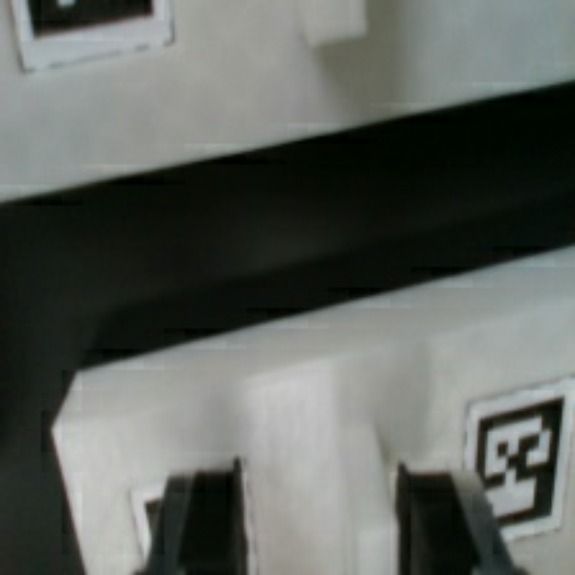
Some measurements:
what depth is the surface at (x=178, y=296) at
~3.7 inches
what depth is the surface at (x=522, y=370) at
~3.5 inches
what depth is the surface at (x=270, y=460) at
~3.5 inches
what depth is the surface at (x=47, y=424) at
~3.8 inches
